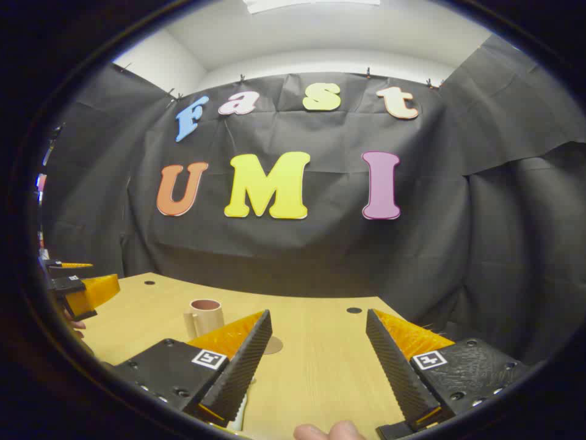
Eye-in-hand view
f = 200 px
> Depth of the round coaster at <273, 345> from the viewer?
approximately 36.7 cm
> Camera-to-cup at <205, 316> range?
approximately 33.9 cm
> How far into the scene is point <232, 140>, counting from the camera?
approximately 86.5 cm
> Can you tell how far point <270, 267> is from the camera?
approximately 73.3 cm
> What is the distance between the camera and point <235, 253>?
approximately 74.9 cm
